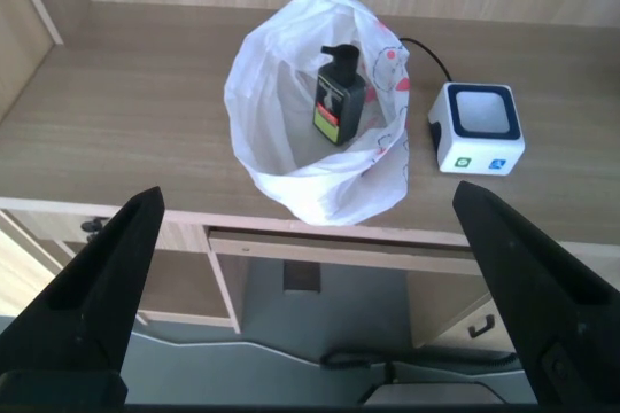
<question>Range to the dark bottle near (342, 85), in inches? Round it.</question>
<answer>Close to 18 in.</answer>
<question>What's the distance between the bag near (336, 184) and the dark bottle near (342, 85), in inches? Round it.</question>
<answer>5 in</answer>
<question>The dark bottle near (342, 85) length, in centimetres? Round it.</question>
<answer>I'd say 13 cm.</answer>
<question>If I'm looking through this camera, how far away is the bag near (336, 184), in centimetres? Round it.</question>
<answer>41 cm, roughly.</answer>
